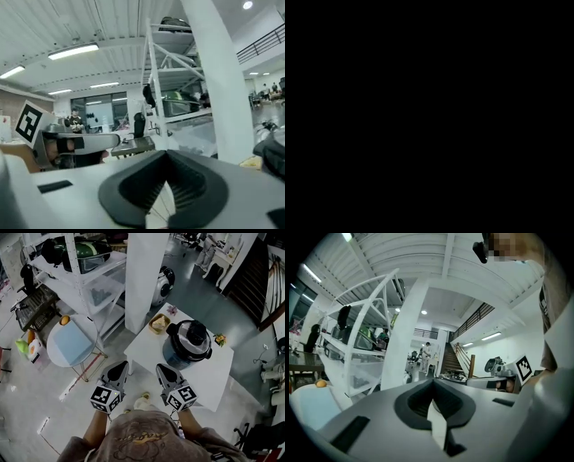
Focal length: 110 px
Prompt: Is it more than 100 centimeters from the camera to the spot at (105,60)? (yes/no)
Response: yes

Prompt: Give me the depth of the spot at (182,76). I need it in centimetres.
Response: Around 102.8 centimeters.

Prompt: What's the camera depth reading for the spot at (124,101), in centimetres?
Response: I'd estimate 483.9 centimeters.

